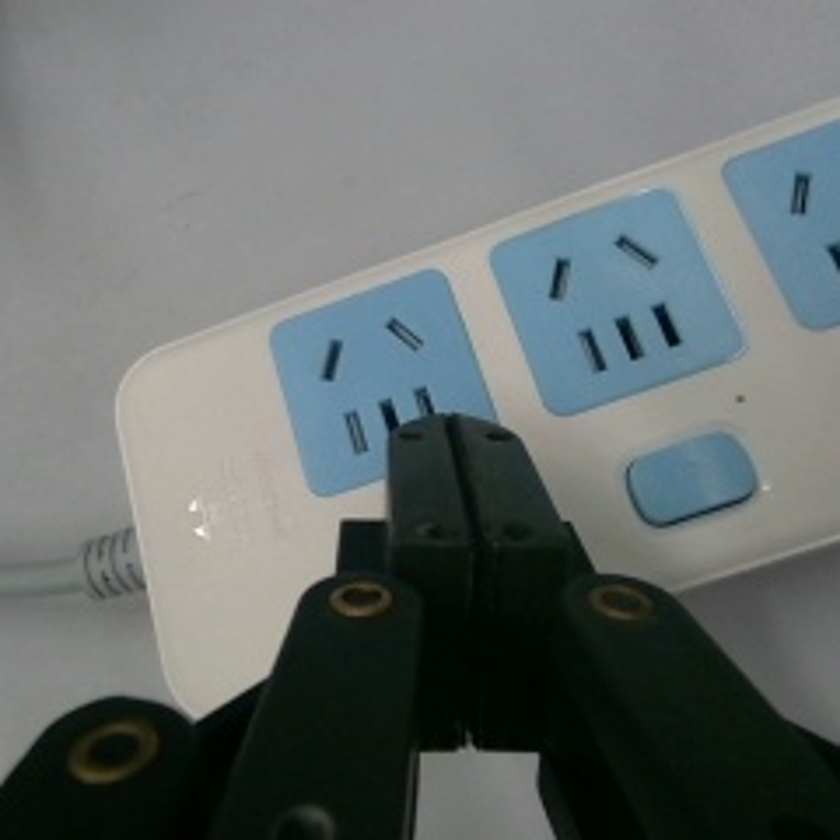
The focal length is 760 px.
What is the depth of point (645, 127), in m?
0.173
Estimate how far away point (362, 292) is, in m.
0.139
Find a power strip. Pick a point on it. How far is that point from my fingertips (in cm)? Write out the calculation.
Where the fingertips would meet: pixel (429, 464), depth ≈ 11.2 cm
Power strip: pixel (782, 337), depth ≈ 12.1 cm
Ahead = object depth - fingertip depth = 12.1 - 11.2 = 0.9 cm
Right of the fingertips ≈ 5.7 cm
Down from the fingertips ≈ -2.0 cm
Total distance = sqrt(ahead^2 + right^2 + down^2) = sqrt(0.9^2 + 5.7^2 + (-2.0)^2) = 6.1 cm
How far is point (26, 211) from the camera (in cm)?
20.8
